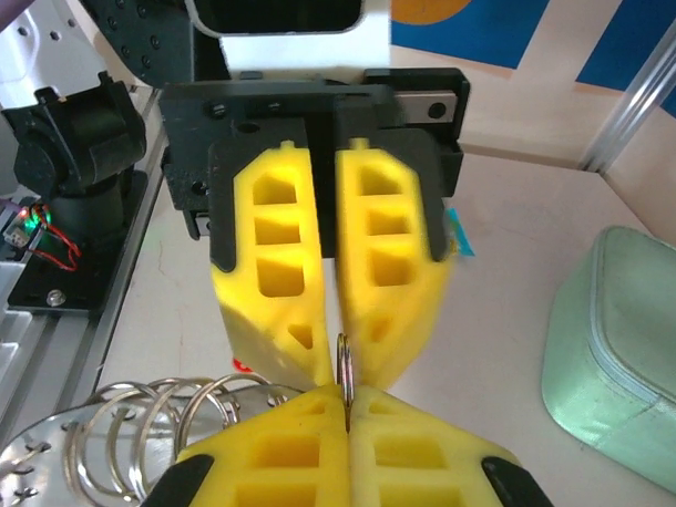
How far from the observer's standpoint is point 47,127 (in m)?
0.305

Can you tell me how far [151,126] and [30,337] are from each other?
0.332 m

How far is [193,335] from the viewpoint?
0.366m

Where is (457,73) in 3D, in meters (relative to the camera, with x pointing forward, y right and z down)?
(0.143, 0.039, -0.060)

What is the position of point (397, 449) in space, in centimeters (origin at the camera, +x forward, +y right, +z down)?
(7.2, 1.0, 3.3)

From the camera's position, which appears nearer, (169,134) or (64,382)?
(169,134)

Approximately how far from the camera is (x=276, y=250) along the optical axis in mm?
101

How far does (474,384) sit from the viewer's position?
392mm

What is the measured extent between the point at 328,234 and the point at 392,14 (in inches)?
21.89

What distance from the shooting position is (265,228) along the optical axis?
0.106 metres

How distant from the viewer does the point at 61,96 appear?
1.000 feet

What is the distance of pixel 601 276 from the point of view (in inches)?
15.80

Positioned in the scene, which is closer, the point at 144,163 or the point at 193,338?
the point at 193,338

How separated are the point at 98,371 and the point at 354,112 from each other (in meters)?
0.306

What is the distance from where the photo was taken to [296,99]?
0.126 m

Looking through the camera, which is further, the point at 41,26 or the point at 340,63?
the point at 41,26

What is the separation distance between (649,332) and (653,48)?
0.553 metres

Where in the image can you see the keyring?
(344,358)
